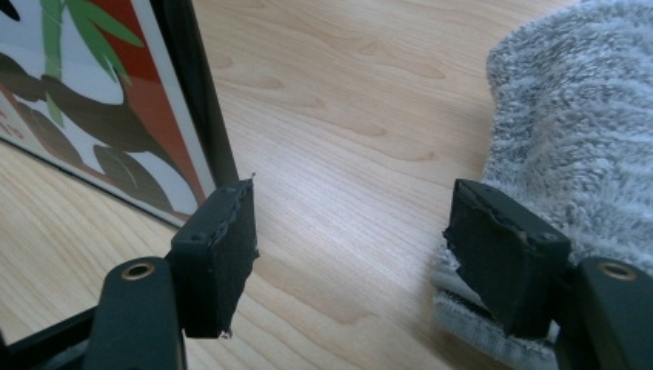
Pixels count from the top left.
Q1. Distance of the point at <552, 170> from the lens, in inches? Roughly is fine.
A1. roughly 5 inches

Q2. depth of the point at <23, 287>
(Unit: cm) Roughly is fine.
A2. roughly 20 centimeters

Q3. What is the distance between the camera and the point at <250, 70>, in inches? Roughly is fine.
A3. roughly 10 inches

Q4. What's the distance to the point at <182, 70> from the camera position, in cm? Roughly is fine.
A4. roughly 11 centimeters

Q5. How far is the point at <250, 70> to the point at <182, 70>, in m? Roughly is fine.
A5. roughly 0.15 meters

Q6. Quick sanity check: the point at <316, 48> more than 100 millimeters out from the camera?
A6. yes

